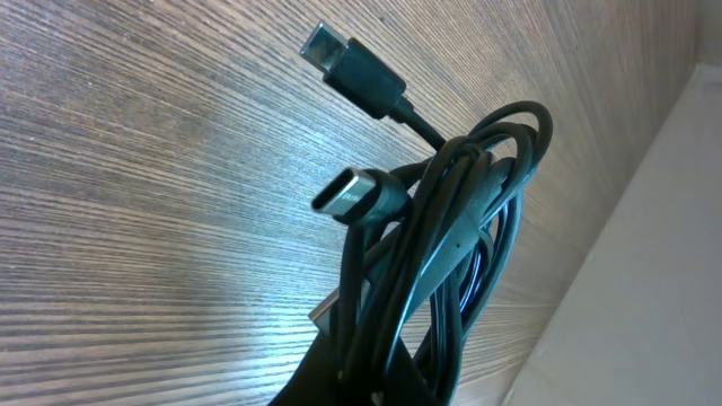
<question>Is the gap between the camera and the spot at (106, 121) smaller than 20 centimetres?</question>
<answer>Yes.</answer>
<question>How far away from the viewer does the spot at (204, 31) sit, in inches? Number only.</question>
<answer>5.7</answer>
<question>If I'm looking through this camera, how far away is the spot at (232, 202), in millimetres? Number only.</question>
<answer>184</answer>
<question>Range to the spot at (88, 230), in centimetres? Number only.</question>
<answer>14.8</answer>
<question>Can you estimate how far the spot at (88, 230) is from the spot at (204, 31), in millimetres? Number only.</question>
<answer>94</answer>
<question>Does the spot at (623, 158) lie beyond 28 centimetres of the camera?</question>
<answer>Yes.</answer>
